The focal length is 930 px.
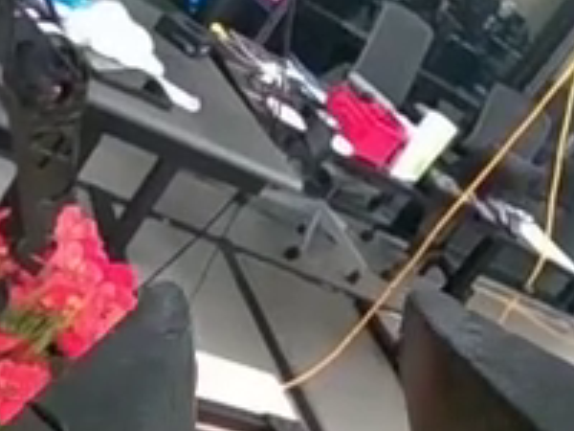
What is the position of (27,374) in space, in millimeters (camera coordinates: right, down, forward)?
(-136, 83, 482)

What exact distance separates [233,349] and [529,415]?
3062 millimetres

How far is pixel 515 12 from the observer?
14.439 ft

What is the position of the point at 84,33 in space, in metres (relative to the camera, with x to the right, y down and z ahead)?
(-0.309, -0.278, 1.386)

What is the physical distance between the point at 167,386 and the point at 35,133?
1.689 feet

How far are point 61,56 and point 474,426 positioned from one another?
1.737 feet

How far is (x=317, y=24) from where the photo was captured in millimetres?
4136

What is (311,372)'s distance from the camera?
3.333 m

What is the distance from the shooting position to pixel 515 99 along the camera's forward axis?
4.523 m

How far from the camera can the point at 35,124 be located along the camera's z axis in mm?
568

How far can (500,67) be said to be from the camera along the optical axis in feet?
14.865

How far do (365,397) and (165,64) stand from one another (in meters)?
2.106

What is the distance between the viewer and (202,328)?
309.7 cm

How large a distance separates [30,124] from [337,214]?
150.67 inches

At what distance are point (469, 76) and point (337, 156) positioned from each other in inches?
75.48

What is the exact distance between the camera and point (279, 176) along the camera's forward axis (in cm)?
149.2

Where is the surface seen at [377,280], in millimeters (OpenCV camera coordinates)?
(412, 293, 4380)

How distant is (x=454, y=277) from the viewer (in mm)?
3730
